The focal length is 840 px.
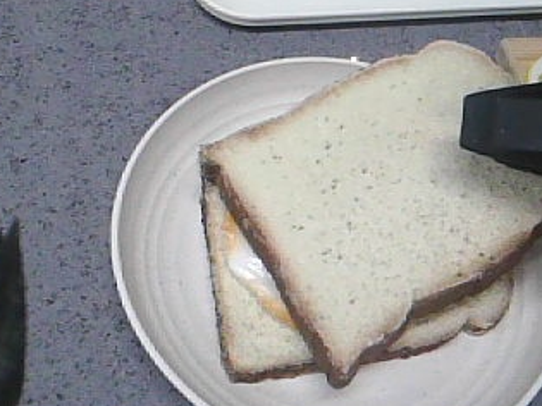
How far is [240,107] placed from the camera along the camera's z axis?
412mm

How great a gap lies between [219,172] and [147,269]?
0.163 ft

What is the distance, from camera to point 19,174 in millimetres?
392

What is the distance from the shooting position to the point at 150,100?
425 mm

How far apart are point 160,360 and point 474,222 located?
13.7cm

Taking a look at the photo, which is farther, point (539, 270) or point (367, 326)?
point (539, 270)

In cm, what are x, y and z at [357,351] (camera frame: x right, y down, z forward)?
(3.4, 5.7, 33.7)

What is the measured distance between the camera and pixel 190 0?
0.467 metres

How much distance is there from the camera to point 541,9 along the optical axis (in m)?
0.493

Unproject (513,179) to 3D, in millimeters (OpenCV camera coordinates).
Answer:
(105, -10, 362)

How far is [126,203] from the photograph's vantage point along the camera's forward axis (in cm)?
36.5

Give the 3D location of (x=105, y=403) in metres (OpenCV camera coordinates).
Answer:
(-0.063, 0.076, 0.342)

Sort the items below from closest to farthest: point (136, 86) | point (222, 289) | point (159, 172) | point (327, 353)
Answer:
point (327, 353)
point (222, 289)
point (159, 172)
point (136, 86)

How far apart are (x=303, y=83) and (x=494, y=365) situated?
0.159 meters

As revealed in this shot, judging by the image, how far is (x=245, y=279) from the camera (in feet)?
1.161

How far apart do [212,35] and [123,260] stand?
0.157m

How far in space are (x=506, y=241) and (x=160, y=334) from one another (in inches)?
5.70

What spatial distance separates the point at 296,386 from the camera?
1.154ft

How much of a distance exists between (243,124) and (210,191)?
0.166 ft

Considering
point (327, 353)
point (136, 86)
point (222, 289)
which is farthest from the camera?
point (136, 86)

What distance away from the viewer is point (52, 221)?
15.02 inches

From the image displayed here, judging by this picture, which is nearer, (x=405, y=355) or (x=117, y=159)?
(x=405, y=355)

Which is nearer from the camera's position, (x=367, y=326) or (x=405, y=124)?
(x=367, y=326)
